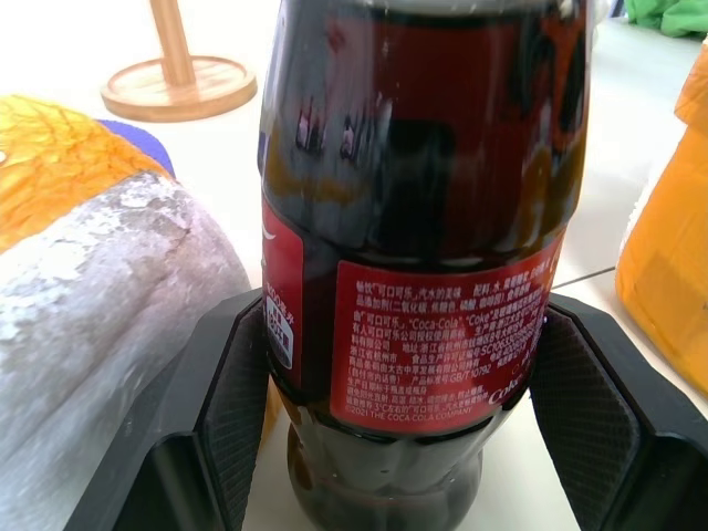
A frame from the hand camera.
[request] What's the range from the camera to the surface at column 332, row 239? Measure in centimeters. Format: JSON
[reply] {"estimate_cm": 6}
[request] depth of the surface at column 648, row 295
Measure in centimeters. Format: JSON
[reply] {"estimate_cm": 16}
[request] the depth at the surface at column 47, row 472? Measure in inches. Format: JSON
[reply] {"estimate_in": 3}
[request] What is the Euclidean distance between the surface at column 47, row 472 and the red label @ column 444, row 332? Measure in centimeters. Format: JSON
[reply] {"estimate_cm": 6}
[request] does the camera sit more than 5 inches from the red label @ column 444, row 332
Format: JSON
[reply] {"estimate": false}
